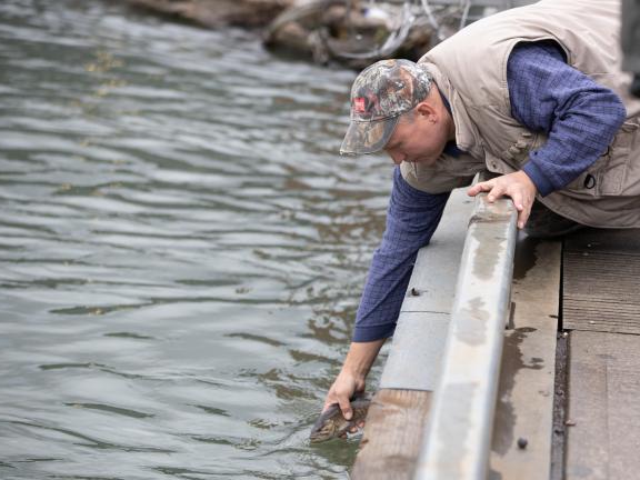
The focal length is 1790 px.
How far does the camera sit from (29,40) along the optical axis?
2117 centimetres

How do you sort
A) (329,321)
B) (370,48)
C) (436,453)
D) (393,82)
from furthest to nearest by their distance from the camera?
1. (370,48)
2. (329,321)
3. (393,82)
4. (436,453)

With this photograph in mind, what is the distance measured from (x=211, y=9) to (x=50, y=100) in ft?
30.4

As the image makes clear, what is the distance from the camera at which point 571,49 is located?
21.0 feet

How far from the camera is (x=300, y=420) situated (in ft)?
25.2

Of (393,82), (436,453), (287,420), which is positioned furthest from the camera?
(287,420)

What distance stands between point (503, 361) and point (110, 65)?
14.9 metres

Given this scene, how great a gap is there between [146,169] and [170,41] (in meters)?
9.07

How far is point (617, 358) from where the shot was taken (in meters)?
5.56

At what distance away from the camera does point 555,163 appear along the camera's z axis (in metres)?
6.00

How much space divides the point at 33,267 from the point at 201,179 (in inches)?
134

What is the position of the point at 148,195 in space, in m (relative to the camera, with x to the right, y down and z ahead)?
(-1.24, -0.33, 12.99)

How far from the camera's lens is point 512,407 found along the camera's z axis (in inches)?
192

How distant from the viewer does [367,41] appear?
21.9 m

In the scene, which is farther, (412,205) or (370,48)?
(370,48)

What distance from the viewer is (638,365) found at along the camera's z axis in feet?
18.0

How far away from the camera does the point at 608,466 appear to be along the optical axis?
4.51m

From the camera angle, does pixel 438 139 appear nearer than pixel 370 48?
Yes

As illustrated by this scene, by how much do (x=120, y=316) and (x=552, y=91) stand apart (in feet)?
13.3

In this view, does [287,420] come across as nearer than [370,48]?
Yes

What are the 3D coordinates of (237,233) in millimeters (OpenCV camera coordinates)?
(-551, -41, 11947)

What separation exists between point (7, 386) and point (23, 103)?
28.5 feet

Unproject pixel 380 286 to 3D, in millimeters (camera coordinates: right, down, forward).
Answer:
(243, 185, 7184)
